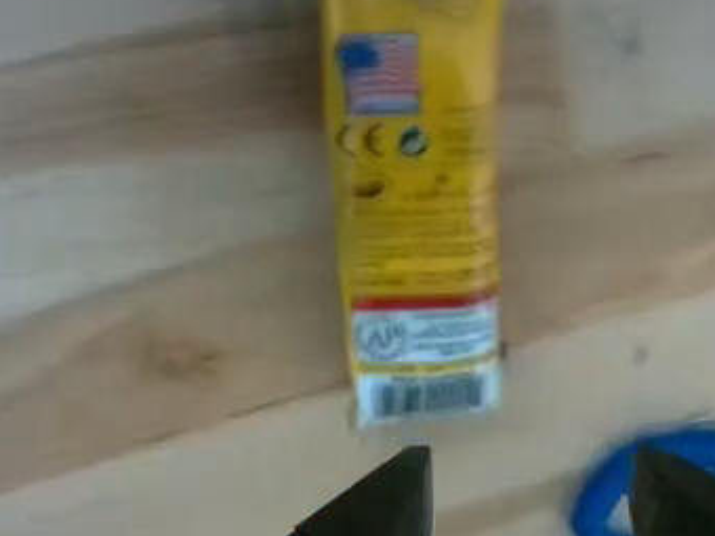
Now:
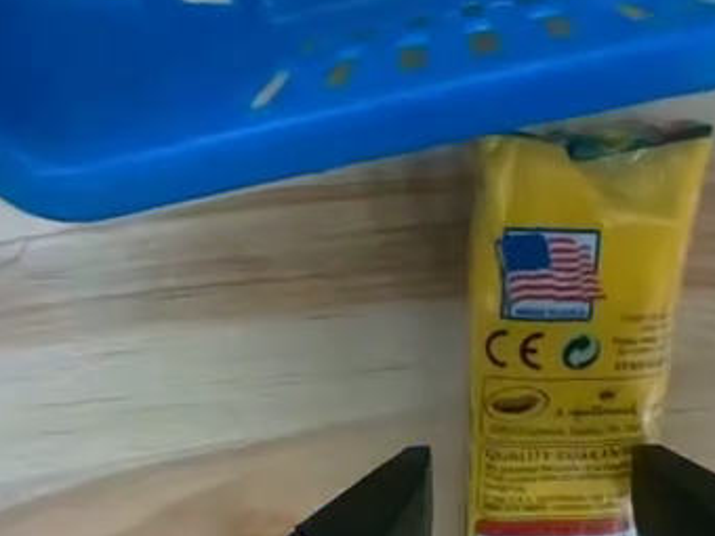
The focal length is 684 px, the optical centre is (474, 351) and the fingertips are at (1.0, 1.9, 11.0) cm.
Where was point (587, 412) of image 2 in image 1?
[428, 195]
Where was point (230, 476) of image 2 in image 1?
[138, 306]
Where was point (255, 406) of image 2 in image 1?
[153, 238]
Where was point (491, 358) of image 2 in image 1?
[343, 150]
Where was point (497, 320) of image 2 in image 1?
[344, 116]
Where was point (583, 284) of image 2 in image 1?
[409, 80]
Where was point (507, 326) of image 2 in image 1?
[353, 121]
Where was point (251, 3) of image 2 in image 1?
out of view
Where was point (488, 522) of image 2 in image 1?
[360, 297]
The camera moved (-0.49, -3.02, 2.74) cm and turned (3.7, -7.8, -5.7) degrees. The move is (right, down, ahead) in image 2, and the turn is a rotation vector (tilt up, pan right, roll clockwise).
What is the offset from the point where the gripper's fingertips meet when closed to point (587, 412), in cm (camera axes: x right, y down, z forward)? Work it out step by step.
Same point in image 1: (428, 195)
Lens distortion: small
Corrected for the turn = (428, 195) rotated by (-3.7, 7.8, 5.7) degrees = (535, 242)
Disparity in y = 242 − 412 = -170 px
Pixels from centre = 242 − 351 = -109 px
Depth = (focal length × move down − pixels from centre × move ahead) / disparity = (684 × (-3.02) − (-109) × 2.74) / (-170) = (-2065.68 − (-298.66)) / (-170) = -1767.02 / (-170) = 10.4 cm
Right of the camera = (x − centre x) × depth / focal length = (587 − 474) × 10.4 / 684 = 1.7 cm
Down from the camera = (y − centre y) × depth / focal length = (412 − 351) × 10.4 / 684 = 0.9 cm
From the fingertips = (right, down, depth) − fingertips = (1.7, 0.9, 10.4) − (1.0, 1.9, 11.0) = (0.7, -1.0, -0.6) cm
If I closed now, would that point be between the fingertips? maybe
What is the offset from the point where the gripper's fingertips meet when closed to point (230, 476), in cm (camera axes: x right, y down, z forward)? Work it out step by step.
Same point in image 1: (138, 306)
Lens distortion: small
Corrected for the turn = (138, 306) rotated by (-3.7, 7.8, 5.7) degrees = (251, 325)
Disparity in y = 325 − 476 = -151 px
Pixels from centre = 325 − 351 = -26 px
Depth = (focal length × move down − pixels from centre × move ahead) / disparity = (684 × (-3.02) − (-26) × 2.74) / (-151) = (-2065.68 − (-71.24)) / (-151) = -1994.44 / (-151) = 13.2 cm
Right of the camera = (x − centre x) × depth / focal length = (230 − 474) × 13.2 / 684 = -4.7 cm
Down from the camera = (y − centre y) × depth / focal length = (476 − 351) × 13.2 / 684 = 2.4 cm
From the fingertips = (right, down, depth) − fingertips = (-4.7, 2.4, 13.2) − (1.0, 1.9, 11.0) = (-5.7, 0.5, 2.2) cm
If I closed now, would that point be between the fingertips? no
